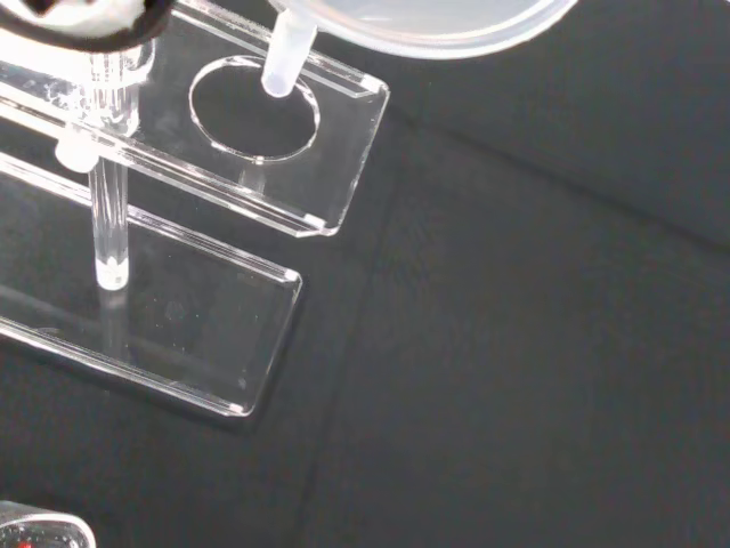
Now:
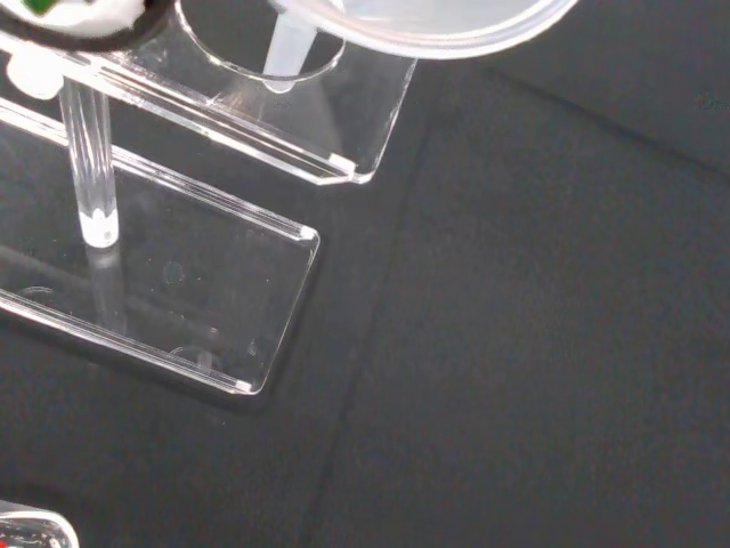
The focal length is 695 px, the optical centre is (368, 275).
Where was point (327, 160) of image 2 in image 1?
[303, 218]
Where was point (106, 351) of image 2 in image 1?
[117, 379]
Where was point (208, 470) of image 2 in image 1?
[205, 482]
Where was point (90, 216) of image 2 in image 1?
[105, 263]
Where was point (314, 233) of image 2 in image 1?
[296, 275]
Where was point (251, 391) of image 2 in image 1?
[243, 412]
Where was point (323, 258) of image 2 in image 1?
[305, 297]
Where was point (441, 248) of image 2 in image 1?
[409, 287]
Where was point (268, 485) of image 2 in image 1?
[257, 495]
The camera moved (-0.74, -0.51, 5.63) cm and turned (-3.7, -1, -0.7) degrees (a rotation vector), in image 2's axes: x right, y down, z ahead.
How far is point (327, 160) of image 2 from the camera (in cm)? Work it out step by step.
Match in image 1: (303, 218)
Lens distortion: small
With the camera's turn undone = (303, 218) rotated by (3.7, 1, 0.7) degrees = (316, 172)
Parallax in y = 172 - 160 = 12 px
Pixels from centre = 172 - 275 = -103 px
Depth = (focal length * move down - pixels from centre * move ahead) / parallax = (695 * (-0.51) - (-103) * 5.63) / 12 = (-354.45 - (-579.89)) / 12 = 225.44 / 12 = 18.8 cm
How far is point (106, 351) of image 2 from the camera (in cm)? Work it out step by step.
Match in image 1: (117, 379)
Lens distortion: small
With the camera's turn undone = (117, 379) rotated by (3.7, 1, 0.7) degrees = (131, 330)
Parallax in x = 131 - 106 = 25 px
Pixels from centre = 131 - 368 = -237 px
Depth = (focal length * move right - pixels from centre * move ahead) / parallax = (695 * (-0.74) - (-237) * 5.63) / 25 = (-514.3 - (-1334.31)) / 25 = 820.01 / 25 = 32.8 cm
